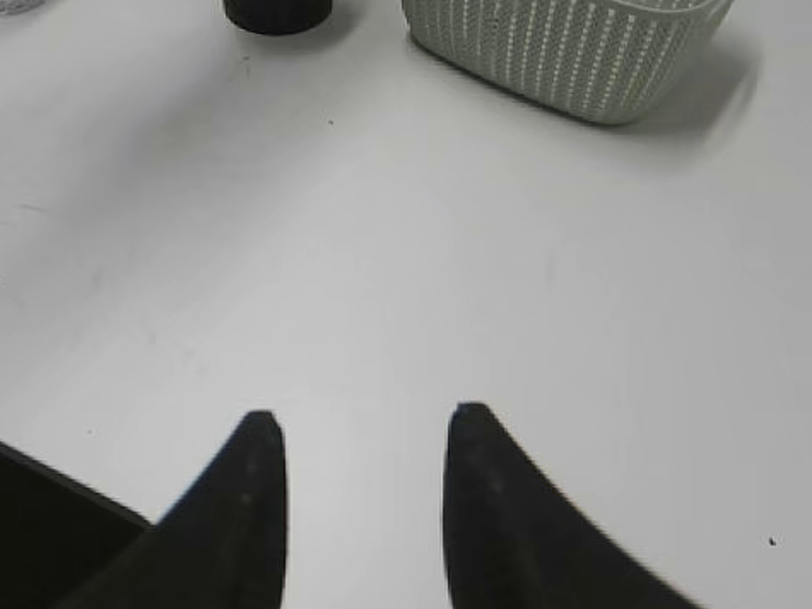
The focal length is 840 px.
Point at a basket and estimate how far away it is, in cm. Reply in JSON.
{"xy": [582, 12], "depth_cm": 45.0}
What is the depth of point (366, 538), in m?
0.344
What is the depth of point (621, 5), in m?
0.436
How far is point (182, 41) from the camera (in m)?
0.559
